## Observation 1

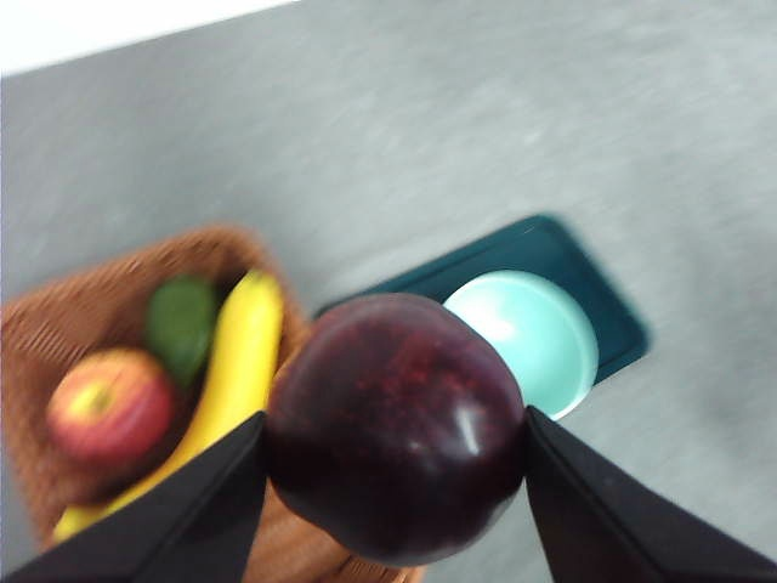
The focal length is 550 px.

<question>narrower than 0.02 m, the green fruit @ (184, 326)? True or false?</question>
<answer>false</answer>
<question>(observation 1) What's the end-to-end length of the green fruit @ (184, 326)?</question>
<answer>about 0.074 m</answer>
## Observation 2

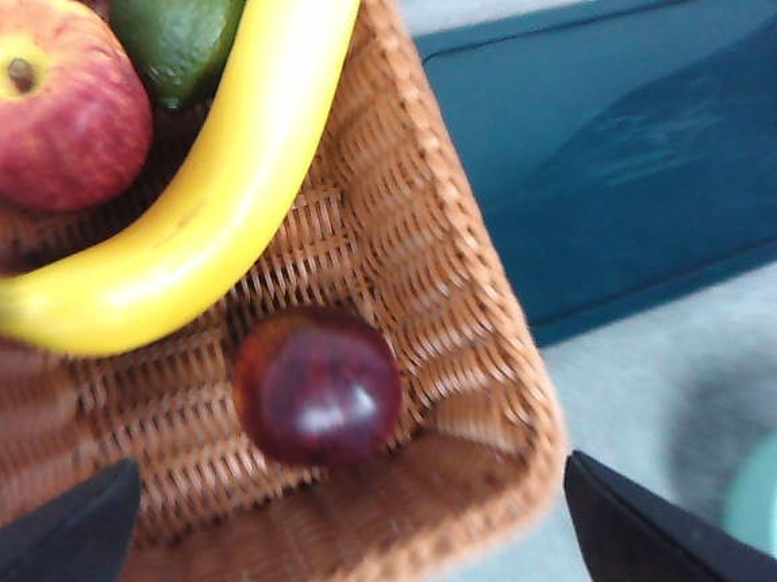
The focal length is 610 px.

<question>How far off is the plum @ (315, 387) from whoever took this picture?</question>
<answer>about 0.201 m</answer>
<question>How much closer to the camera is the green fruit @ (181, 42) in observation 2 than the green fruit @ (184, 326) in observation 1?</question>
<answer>0.152 m</answer>
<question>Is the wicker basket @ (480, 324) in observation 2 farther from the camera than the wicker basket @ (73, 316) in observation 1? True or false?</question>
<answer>false</answer>
